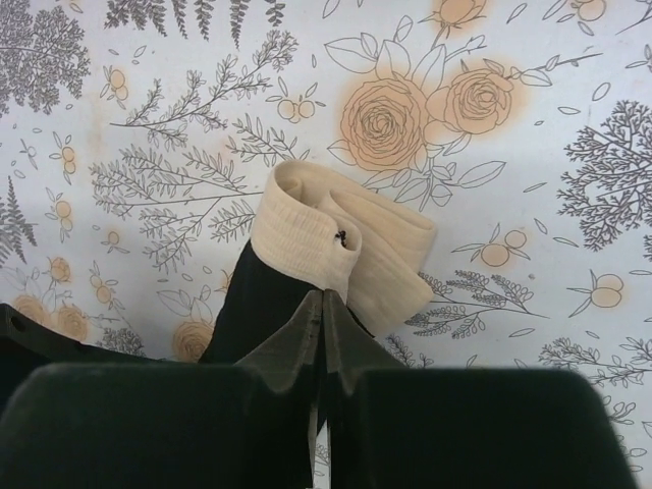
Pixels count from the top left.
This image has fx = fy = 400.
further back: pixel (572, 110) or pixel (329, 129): Pixel (329, 129).
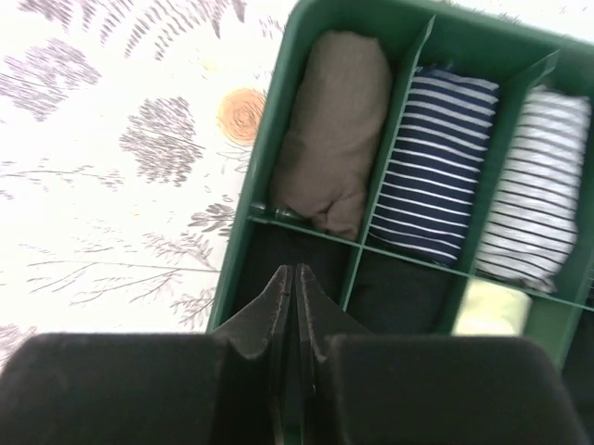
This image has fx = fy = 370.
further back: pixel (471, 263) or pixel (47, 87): Pixel (47, 87).
